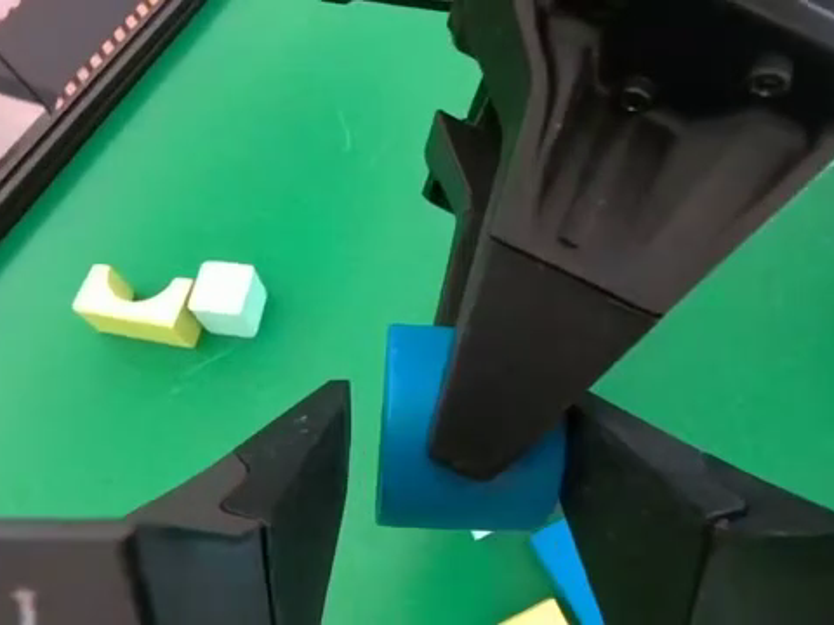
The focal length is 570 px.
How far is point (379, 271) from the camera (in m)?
0.33
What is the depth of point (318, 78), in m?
0.40
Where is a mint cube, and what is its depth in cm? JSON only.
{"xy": [230, 297], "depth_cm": 29.0}
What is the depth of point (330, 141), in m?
0.38
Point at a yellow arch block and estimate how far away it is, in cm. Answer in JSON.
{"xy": [134, 304], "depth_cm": 29.1}
